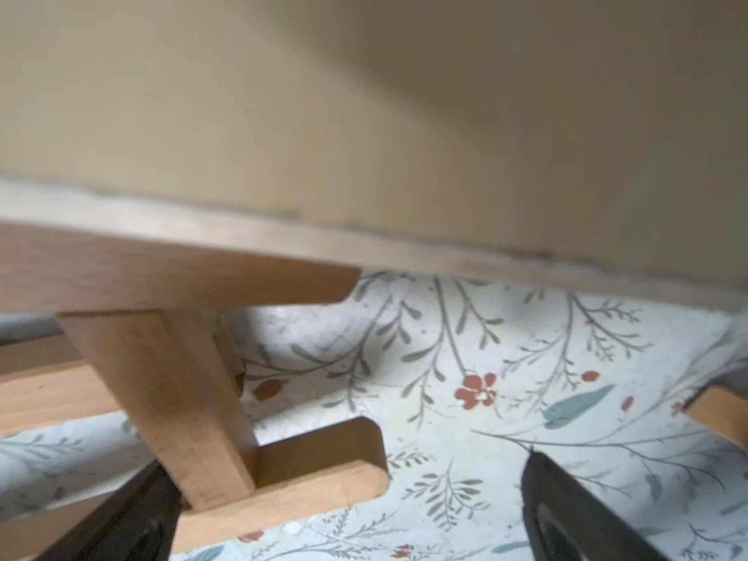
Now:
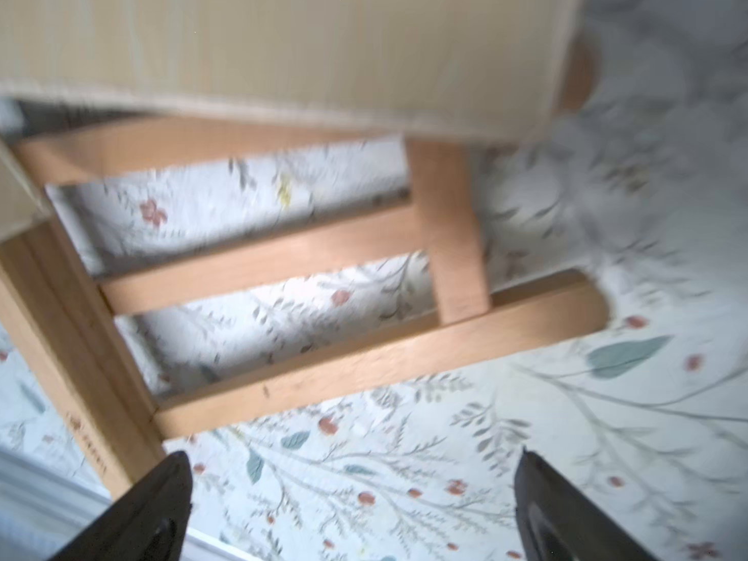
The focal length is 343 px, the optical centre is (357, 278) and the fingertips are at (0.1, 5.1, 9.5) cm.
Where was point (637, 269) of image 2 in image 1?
[600, 329]
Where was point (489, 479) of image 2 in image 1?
[437, 536]
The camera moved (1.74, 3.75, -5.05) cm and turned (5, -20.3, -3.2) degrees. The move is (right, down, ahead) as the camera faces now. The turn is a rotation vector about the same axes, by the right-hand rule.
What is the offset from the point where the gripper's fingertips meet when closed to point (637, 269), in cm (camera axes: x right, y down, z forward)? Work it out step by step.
Same point in image 1: (600, 329)
Lens distortion: small
With the camera's turn undone = (600, 329) rotated by (-5, 20.3, 3.2) degrees = (863, 415)
Shift in x = 863 − 637 = 226 px
Pixels from centre = 863 − 357 = 506 px
Depth = (focal length × move right − pixels from centre × move ahead) ÷ shift = (343 × 1.74 − 506 × (-5.05)) ÷ 226 = (596.82 − (-2555.3)) ÷ 226 = 3152.12 ÷ 226 = 13.9 cm
Right of the camera = (x − centre x) × depth ÷ focal length = (637 − 357) × 13.9 ÷ 343 = 11.3 cm
Down from the camera = (y − centre y) × depth ÷ focal length = (269 − 278) × 13.9 ÷ 343 = -0.4 cm
From the fingertips = (right, down, depth) − fingertips = (11.3, -0.4, 13.9) − (0.1, 5.1, 9.5) = (11.2, -5.5, 4.4) cm
Between the fingers? no
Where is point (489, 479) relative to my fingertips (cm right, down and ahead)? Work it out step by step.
Same point in image 1: (437, 536)
Lens distortion: small
With the camera's turn undone = (437, 536) rotated by (-5, 20.3, 3.2) degrees = (577, 645)
Shift in y = 645 − 479 = 166 px
Pixels from centre = 645 − 278 = 367 px
Depth = (focal length × move down − pixels from centre × move ahead) ÷ shift = (343 × 3.75 − 367 × (-5.05)) ÷ 166 = (1286.25 − (-1853.35)) ÷ 166 = 3139.6 ÷ 166 = 18.9 cm
Right of the camera ≈ 7.3 cm
Down from the camera ≈ 10.4 cm
From the fingertips = (right, down, depth) − fingertips = (7.3, 10.4, 18.9) − (0.1, 5.1, 9.5) = (7.2, 5.3, 9.4) cm
Between the fingers? no
